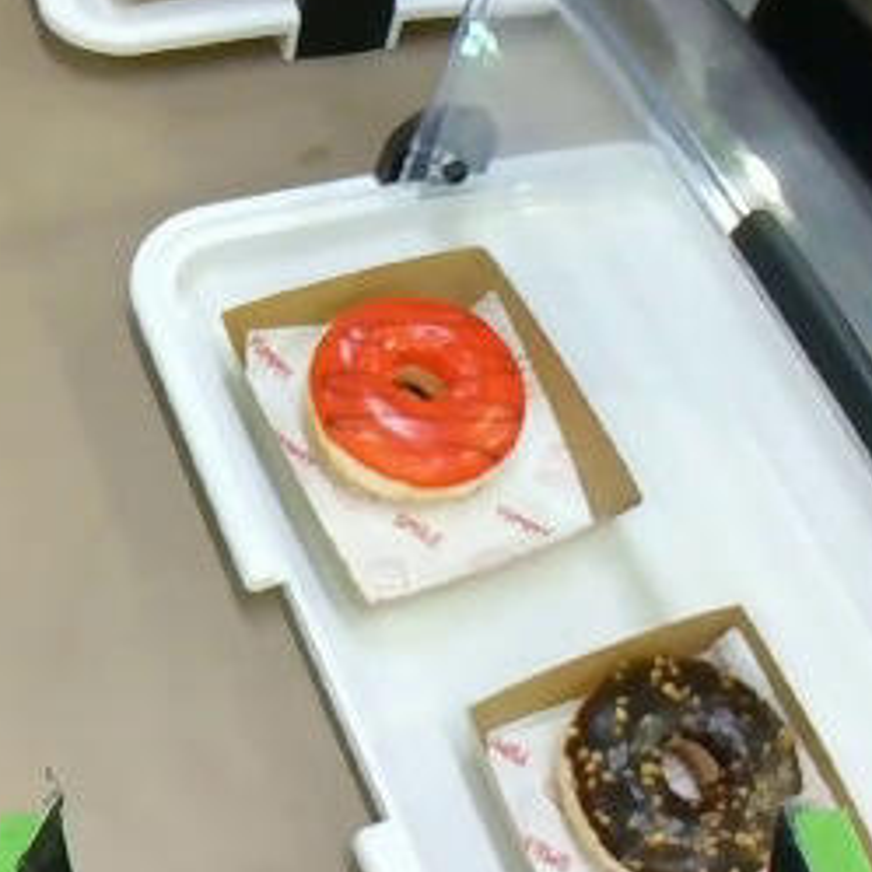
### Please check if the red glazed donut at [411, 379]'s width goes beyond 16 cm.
no

